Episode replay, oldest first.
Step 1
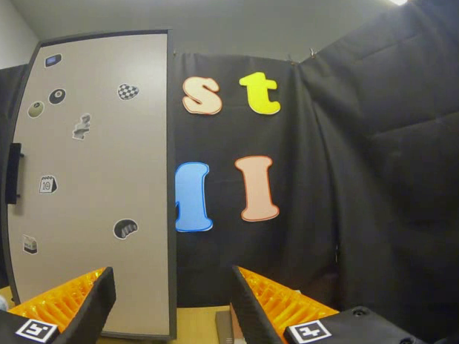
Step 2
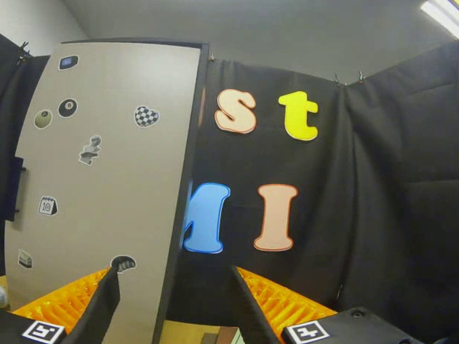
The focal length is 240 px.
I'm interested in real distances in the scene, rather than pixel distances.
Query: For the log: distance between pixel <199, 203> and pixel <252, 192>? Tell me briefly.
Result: The distance is about 20.9 centimetres.
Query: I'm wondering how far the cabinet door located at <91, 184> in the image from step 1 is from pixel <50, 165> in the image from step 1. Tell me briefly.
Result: Close to 10.3 centimetres.
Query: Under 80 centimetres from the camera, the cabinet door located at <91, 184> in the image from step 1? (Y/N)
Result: Y
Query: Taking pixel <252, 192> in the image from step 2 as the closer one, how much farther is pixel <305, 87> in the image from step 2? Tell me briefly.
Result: Around 17.3 centimetres deeper.
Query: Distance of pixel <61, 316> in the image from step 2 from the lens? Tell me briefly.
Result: I'd say 6.6 centimetres.
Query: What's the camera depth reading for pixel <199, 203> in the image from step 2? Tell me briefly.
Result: Somewhere near 86.3 centimetres.
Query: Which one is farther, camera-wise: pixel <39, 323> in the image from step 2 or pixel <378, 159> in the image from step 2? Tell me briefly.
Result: Pixel <378, 159> in the image from step 2 lies farther out.
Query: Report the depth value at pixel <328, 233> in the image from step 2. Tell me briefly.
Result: 85.5 centimetres.
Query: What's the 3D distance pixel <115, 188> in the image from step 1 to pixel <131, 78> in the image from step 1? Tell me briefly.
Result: Roughly 26.3 centimetres in a straight line.
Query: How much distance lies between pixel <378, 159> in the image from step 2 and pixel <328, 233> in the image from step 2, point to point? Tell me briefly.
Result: Somewhere around 37.9 centimetres.
